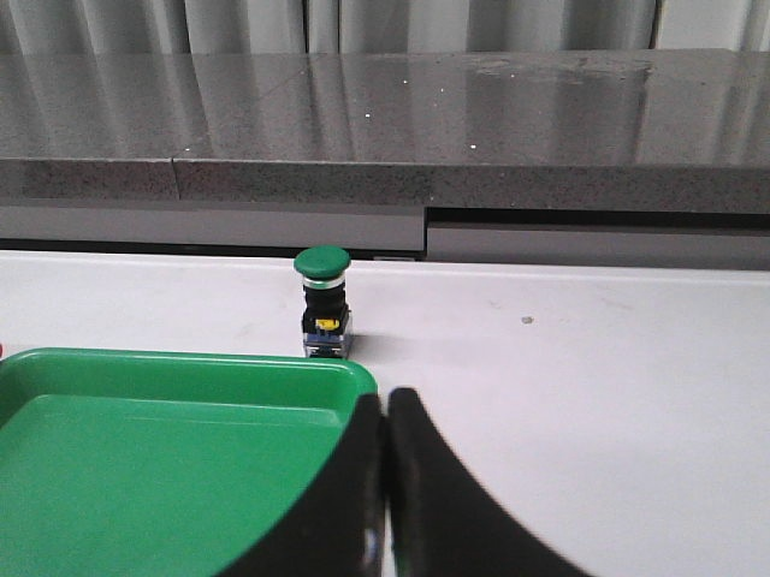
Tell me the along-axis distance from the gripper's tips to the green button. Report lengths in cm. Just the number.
26.9
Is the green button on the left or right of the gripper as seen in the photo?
left
